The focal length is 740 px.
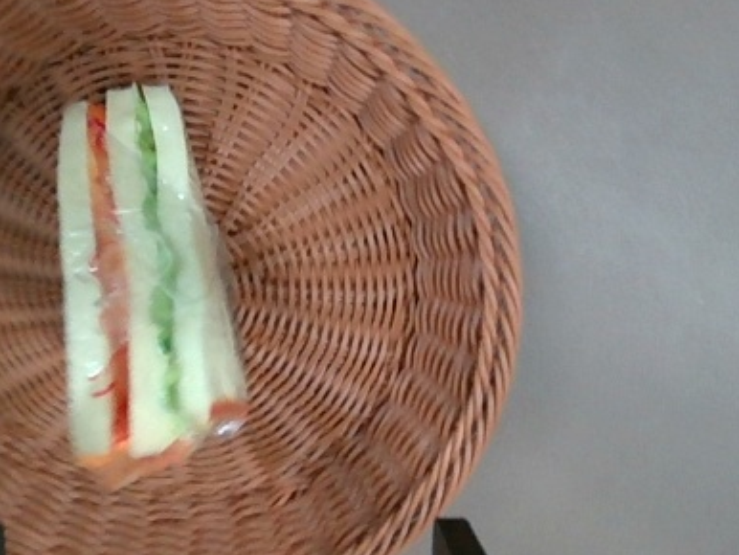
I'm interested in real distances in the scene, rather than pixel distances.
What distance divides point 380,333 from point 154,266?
11.5 cm

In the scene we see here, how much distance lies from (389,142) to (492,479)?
176 millimetres

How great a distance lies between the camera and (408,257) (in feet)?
1.100

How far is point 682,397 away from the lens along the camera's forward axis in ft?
1.218

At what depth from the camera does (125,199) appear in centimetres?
27.6

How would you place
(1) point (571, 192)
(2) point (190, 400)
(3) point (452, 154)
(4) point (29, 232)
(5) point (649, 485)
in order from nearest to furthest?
(2) point (190, 400), (3) point (452, 154), (4) point (29, 232), (1) point (571, 192), (5) point (649, 485)

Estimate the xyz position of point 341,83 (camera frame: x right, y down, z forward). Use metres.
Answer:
(-0.012, -0.081, 0.306)

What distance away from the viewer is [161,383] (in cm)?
26.7

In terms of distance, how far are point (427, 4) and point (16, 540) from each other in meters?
0.295

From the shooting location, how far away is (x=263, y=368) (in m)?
0.347

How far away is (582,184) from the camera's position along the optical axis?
345 mm

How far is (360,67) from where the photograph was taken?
295 millimetres

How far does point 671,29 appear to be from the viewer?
33.2 cm

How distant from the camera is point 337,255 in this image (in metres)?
0.336

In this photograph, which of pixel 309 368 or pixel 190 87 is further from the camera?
pixel 309 368

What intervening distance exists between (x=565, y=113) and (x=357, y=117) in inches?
3.81

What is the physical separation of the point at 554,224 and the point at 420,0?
4.67 inches

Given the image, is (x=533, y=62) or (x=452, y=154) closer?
(x=452, y=154)

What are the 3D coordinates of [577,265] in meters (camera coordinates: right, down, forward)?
(0.096, -0.006, 0.354)

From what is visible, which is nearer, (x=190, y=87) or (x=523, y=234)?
(x=190, y=87)

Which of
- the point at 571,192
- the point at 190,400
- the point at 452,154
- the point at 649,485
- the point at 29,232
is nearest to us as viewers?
the point at 190,400

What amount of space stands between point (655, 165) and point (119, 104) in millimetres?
238

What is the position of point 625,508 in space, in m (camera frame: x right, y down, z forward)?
(0.126, 0.114, 0.383)
